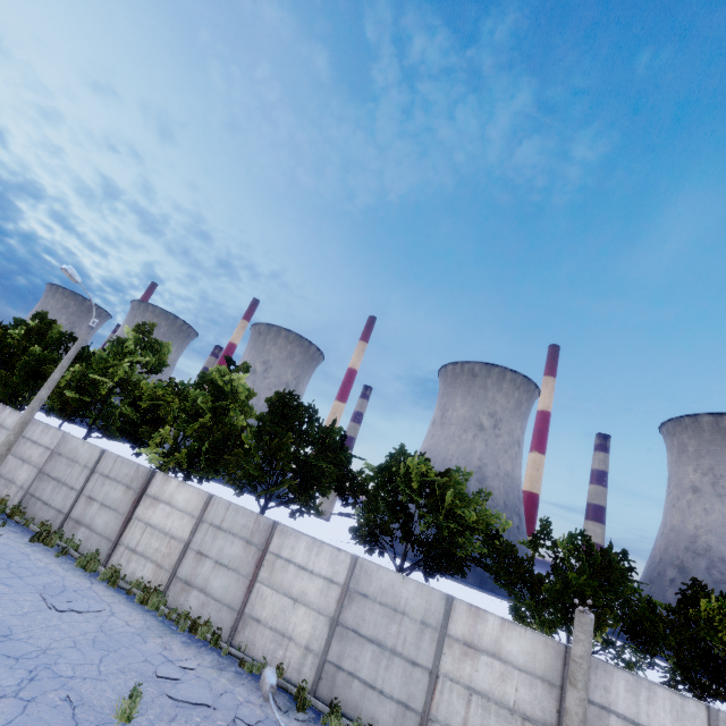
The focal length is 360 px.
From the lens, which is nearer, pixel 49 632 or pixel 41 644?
pixel 41 644

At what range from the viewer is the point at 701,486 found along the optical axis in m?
67.8

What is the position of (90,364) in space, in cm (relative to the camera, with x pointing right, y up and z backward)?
(-1885, -12, -2508)

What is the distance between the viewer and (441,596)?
34.3ft

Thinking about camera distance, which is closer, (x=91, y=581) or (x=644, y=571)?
(x=91, y=581)

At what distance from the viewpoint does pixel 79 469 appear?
51.9ft

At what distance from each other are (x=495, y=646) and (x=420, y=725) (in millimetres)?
2716

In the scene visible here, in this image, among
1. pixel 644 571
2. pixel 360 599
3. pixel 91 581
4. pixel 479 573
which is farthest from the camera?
pixel 644 571

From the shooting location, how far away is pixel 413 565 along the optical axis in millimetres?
16297

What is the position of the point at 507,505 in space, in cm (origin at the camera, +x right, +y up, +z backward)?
(2821, -2777, -7081)

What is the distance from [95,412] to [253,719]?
20.8 meters

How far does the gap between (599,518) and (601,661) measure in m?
82.6

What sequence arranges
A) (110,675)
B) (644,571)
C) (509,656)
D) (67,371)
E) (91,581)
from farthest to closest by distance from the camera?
1. (644,571)
2. (67,371)
3. (91,581)
4. (509,656)
5. (110,675)

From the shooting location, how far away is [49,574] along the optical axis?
456 inches

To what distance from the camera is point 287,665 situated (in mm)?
10656

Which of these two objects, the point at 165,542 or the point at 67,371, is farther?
the point at 67,371

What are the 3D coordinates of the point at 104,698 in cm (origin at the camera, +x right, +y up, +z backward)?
(-519, -674, -730)

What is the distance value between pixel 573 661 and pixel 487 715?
2.70 metres

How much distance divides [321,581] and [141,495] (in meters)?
8.22

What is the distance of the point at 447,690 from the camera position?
31.1 ft

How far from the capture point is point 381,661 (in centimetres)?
1012

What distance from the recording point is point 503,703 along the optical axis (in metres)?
9.10

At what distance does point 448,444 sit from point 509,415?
49.5ft
